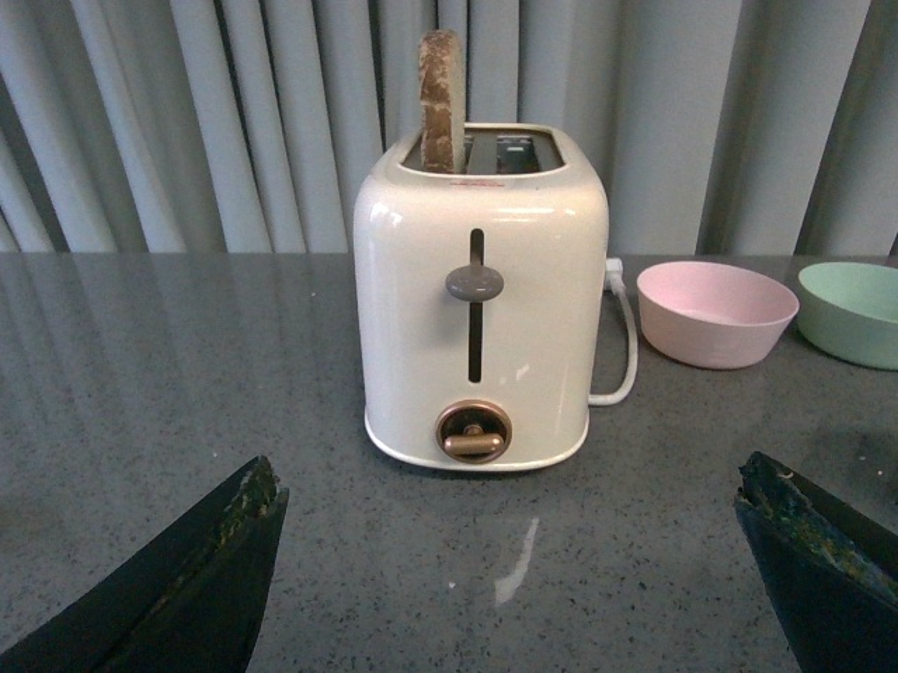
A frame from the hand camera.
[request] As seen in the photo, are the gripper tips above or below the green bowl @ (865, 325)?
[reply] Below
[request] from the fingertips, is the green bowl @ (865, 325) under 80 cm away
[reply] Yep
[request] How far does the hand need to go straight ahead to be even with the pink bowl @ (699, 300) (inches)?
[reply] 14.2 in
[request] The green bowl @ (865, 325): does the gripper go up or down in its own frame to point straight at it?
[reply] Down
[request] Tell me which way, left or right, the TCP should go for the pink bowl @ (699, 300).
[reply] Right
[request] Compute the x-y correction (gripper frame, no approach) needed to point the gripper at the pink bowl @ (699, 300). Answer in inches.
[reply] Right by 8.3 in, down by 5.5 in
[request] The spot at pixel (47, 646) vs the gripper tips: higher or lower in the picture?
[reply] Lower
